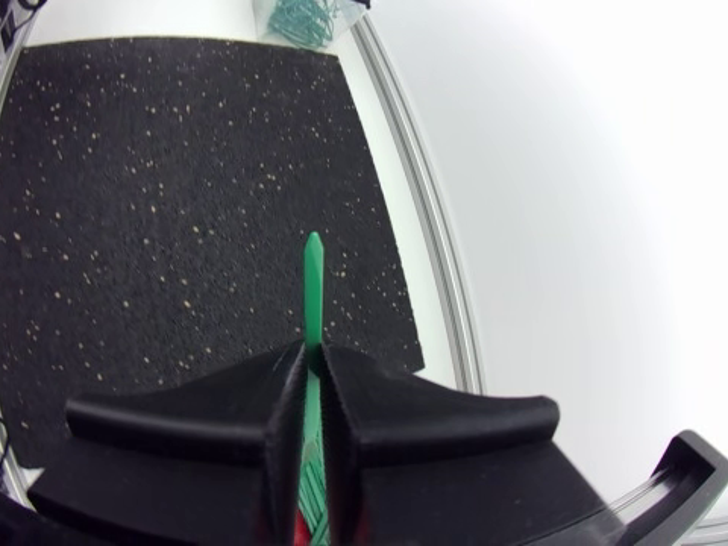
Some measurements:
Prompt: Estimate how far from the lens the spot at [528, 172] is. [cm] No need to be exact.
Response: 47 cm.

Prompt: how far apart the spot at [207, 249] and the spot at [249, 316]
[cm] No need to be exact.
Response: 10 cm.

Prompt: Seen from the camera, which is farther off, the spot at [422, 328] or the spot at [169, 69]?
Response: The spot at [422, 328].

